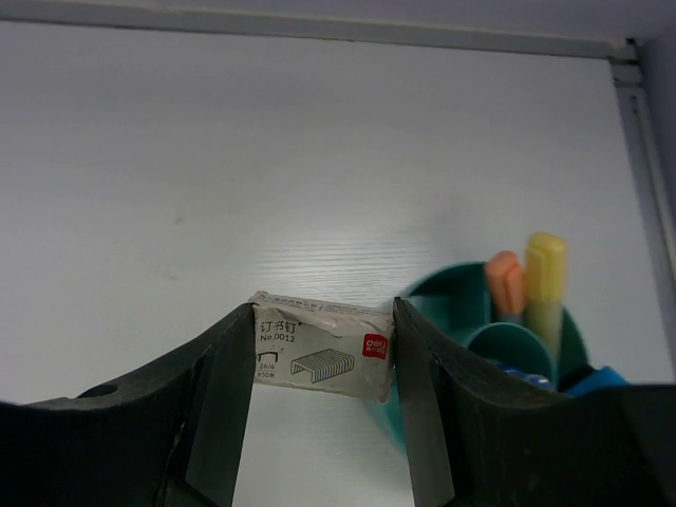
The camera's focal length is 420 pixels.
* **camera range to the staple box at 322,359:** 14.3 cm
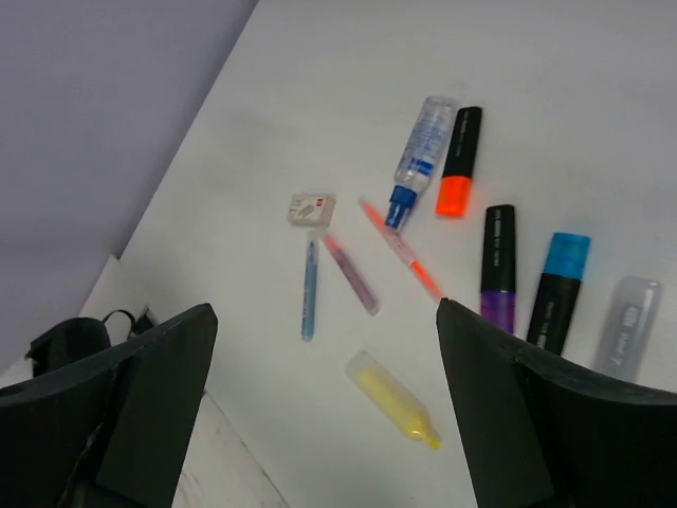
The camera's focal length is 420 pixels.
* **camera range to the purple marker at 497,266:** 31.8 cm
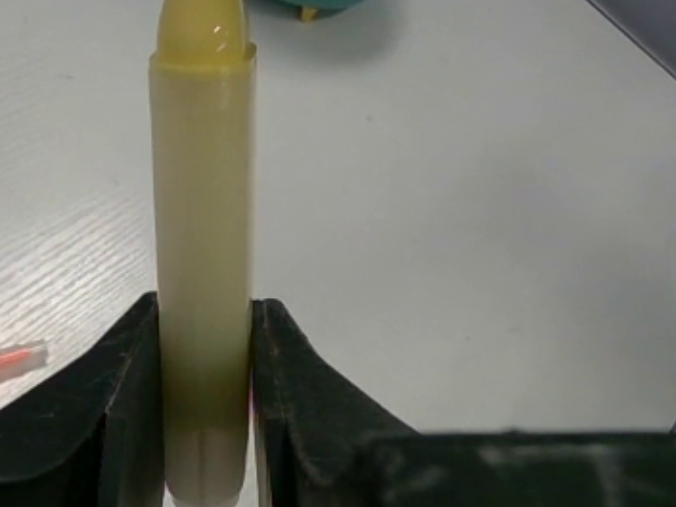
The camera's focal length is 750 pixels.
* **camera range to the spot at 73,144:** 35.1 cm
